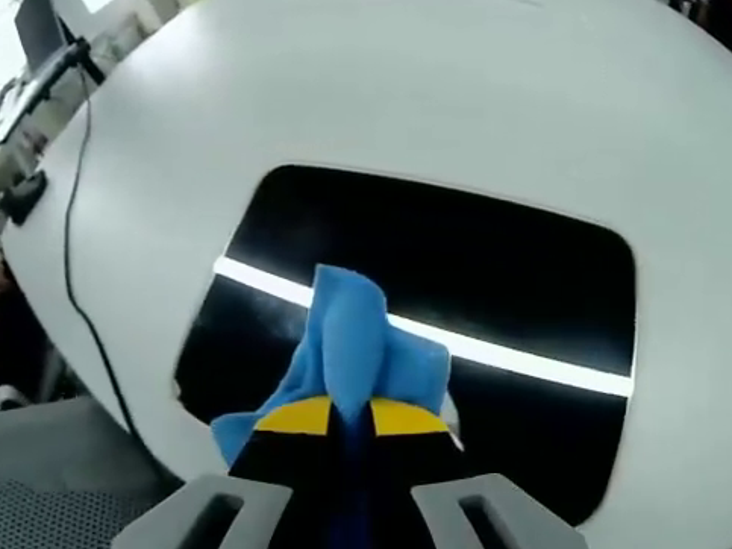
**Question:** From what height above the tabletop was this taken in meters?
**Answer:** approx. 0.145 meters

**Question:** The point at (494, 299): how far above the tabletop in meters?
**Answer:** approx. 0.000 meters

